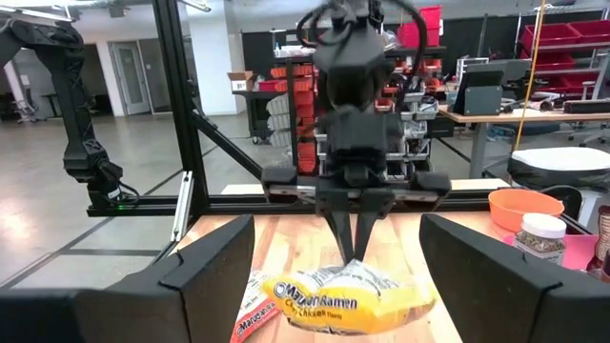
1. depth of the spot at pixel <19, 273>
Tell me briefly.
Looks like 1.96m.
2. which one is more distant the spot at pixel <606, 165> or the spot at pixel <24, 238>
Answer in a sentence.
The spot at pixel <24, 238> sits farther back.
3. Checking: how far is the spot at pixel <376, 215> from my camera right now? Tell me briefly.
Approximately 0.30m.
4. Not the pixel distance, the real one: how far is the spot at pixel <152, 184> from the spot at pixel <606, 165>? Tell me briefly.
About 3.44m.
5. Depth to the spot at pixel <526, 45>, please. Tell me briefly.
Somewhere near 3.92m.
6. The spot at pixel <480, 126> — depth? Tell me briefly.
2.39m.
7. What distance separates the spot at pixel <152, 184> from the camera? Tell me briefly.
Depth: 3.06m.
